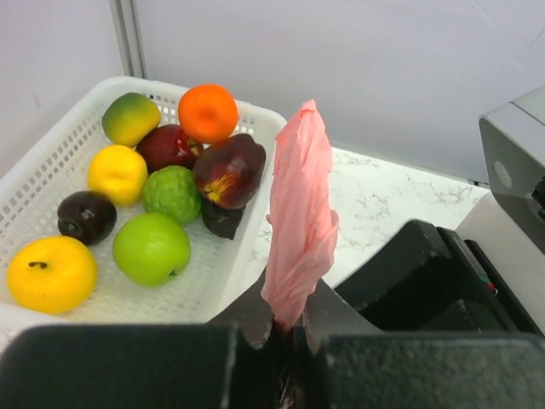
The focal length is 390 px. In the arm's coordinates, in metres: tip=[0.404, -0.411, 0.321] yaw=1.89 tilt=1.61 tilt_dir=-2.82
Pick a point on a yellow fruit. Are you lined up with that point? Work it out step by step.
Yellow fruit: at (52, 272)
Spot straight below the gripper: (291, 258)
Gap right in the image ≈ -0.213 m
Gap up in the image ≈ 0.116 m, after correcting for the viewing angle (in raw pixels, the point is below the landing spot)
Image right, in the arm's axes = (cos(yaw), sin(yaw)) = (cos(1.89), sin(1.89)) = (-0.314, 0.949)
Image up, in the arm's axes = (-sin(yaw), cos(yaw)) = (-0.949, -0.314)
Move = gap right * image right + gap up * image up = -0.213 * (-0.314, 0.949) + 0.116 * (-0.949, -0.314) = (-0.043, -0.239) m
New position = tip + move = (0.404, -0.411) + (-0.043, -0.239) = (0.361, -0.650) m
Distance to move = sqrt((-0.043)^2 + (-0.239)^2) = 0.243 m
Lined up (within 0.02 m)? 0.243 >= 0.02, so no
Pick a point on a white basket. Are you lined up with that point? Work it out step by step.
White basket: at (16, 213)
Spot straight below the gripper: (291, 258)
Gap right in the image ≈ -0.271 m
Gap up in the image ≈ 0.178 m
Image right, in the arm's axes = (cos(yaw), sin(yaw)) = (cos(1.89), sin(1.89)) = (-0.314, 0.949)
Image up, in the arm's axes = (-sin(yaw), cos(yaw)) = (-0.949, -0.314)
Move = gap right * image right + gap up * image up = -0.271 * (-0.314, 0.949) + 0.178 * (-0.949, -0.314) = (-0.084, -0.313) m
New position = tip + move = (0.404, -0.411) + (-0.084, -0.313) = (0.320, -0.724) m
Distance to move = sqrt((-0.084)^2 + (-0.313)^2) = 0.324 m
Lined up (within 0.02 m)? 0.324 >= 0.02, so no
